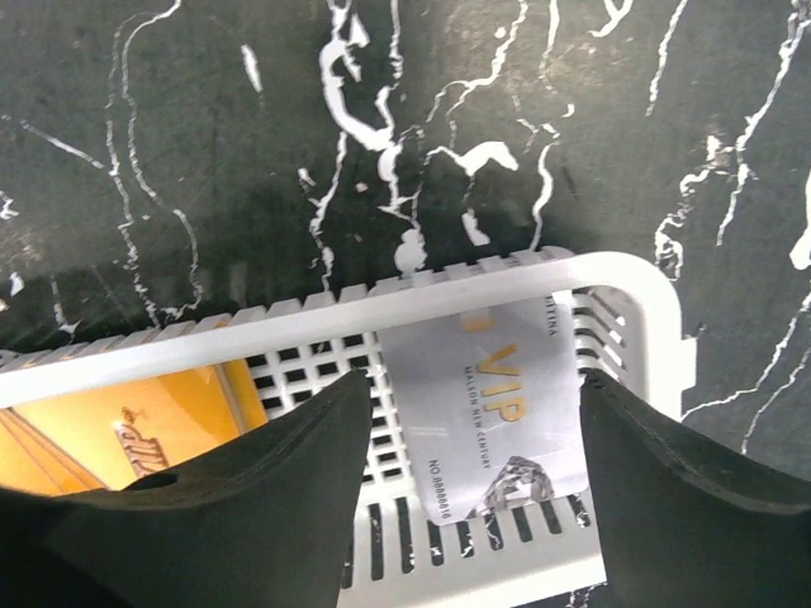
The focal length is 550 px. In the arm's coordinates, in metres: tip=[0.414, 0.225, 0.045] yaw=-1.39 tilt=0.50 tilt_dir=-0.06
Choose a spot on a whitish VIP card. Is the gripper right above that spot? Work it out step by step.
Whitish VIP card: at (482, 366)
Spot straight below the gripper: (470, 365)
Error right in the picture ≈ 0.003 m
Error up in the picture ≈ -0.002 m
Picture right, in the arm's axes = (cos(yaw), sin(yaw)) = (cos(-1.39), sin(-1.39)) = (0.180, -0.984)
Picture up, in the arm's axes = (-sin(yaw), cos(yaw)) = (0.984, 0.180)
Move = error right · picture right + error up · picture up = 0.003 · (0.180, -0.984) + (-0.002) · (0.984, 0.180) = (-0.001, -0.003) m
Target = tip + move = (0.414, 0.225) + (-0.001, -0.003) = (0.413, 0.222) m
Length of the move = √((-0.001)² + (-0.003)²) = 0.003 m
Lined up (within 0.02 m)? 0.003 < 0.02, so yes
